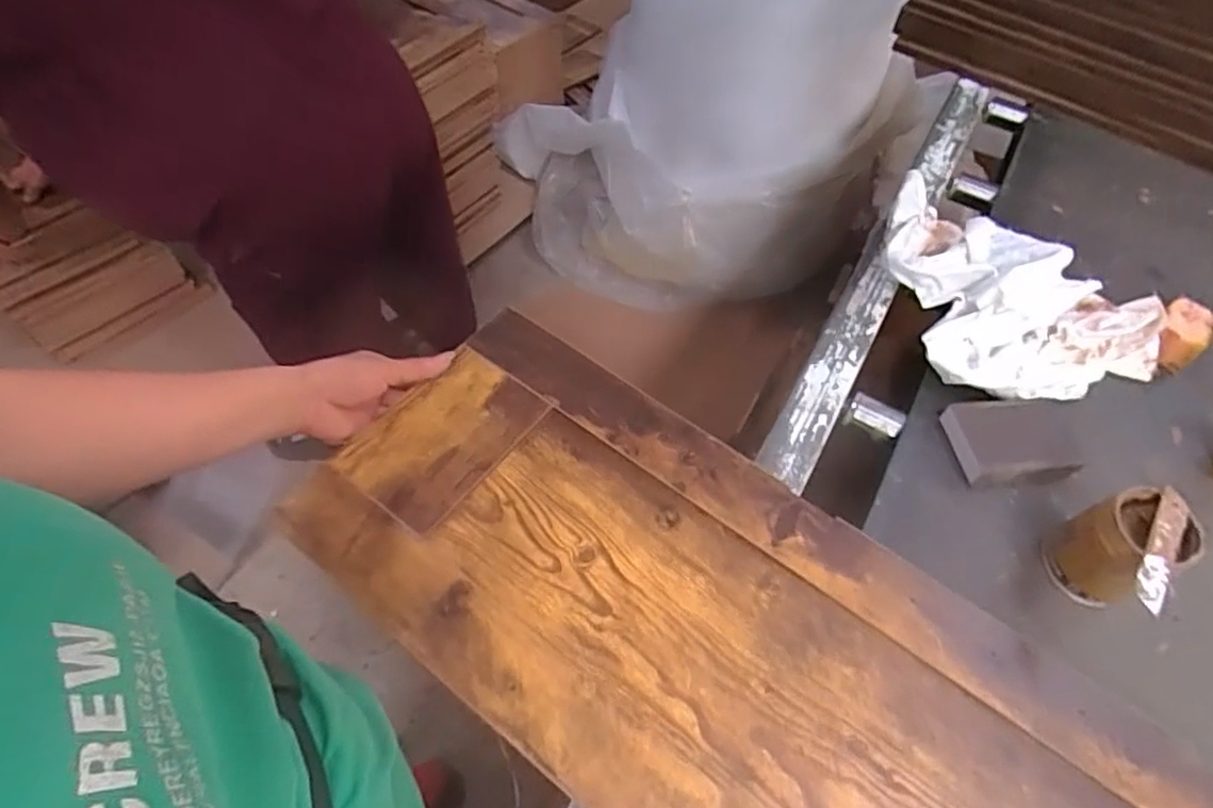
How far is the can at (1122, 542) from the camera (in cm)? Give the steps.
Endpoints: (1053, 581), (1190, 509)
Actual size ≈ 11.7 cm
Size in pixels = √((1190 − 1053)² + (581 − 509)²) = 155 px
Focal length ≈ 670 px
Depth = focal length × actual size ÷ size in pixels = 670 × 11.7 ÷ 155 = 50.6 cm
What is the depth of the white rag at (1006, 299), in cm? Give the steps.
Endpoints: (885, 240), (1156, 375)
Actual size ≈ 29.9 cm
Size in pixels = √((1156 − 885)² + (375 − 240)²) = 303 px
Depth = focal length × actual size ÷ size in pixels = 670 × 29.9 ÷ 303 = 66.1 cm
